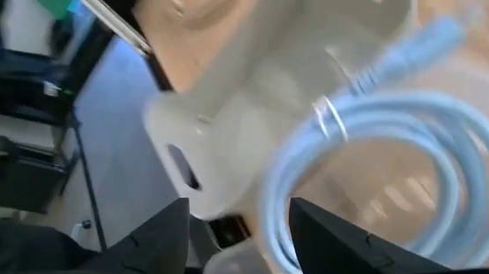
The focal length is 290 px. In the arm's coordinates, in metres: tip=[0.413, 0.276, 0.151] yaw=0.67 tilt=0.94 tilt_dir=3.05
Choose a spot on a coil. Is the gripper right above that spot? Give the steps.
Coil: at (282, 230)
Spot straight below the gripper: (370, 217)
Gap right in the image ≈ -0.031 m
Gap up in the image ≈ -0.009 m
Image right, in the arm's axes = (cos(yaw), sin(yaw)) = (cos(0.67), sin(0.67)) = (0.784, 0.621)
Image up, in the arm's axes = (-sin(yaw), cos(yaw)) = (-0.621, 0.784)
Move = gap right · image right + gap up · image up = -0.031 · (0.784, 0.621) + (-0.009) · (-0.621, 0.784) = (-0.019, -0.026) m
Target = tip + move = (0.413, 0.276) + (-0.019, -0.026) = (0.394, 0.250) m
Length of the move = √((-0.019)² + (-0.026)²) = 0.032 m
Lined up (within 0.02 m)? 0.032 ≥ 0.02, so no
